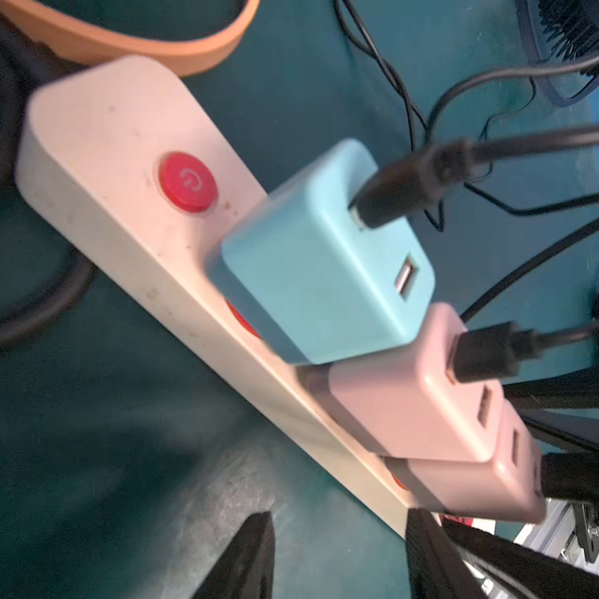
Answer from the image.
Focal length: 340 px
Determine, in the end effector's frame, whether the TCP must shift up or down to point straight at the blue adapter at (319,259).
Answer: Up.
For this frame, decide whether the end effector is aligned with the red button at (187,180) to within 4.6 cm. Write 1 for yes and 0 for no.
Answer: 0
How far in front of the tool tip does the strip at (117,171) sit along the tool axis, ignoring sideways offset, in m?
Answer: Approx. 0.026 m.
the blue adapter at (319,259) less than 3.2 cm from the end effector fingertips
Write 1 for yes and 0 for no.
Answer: 0
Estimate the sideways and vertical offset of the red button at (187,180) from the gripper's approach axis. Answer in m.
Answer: Left: 0.042 m / up: 0.078 m.
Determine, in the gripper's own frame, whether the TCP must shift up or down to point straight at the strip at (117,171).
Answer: Up.
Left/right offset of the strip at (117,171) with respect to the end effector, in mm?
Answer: Left: 55 mm.
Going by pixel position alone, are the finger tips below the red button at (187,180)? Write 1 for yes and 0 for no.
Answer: 1.
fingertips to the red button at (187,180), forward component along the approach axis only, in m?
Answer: Approx. 0.035 m.
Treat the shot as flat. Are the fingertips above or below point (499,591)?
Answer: Above.
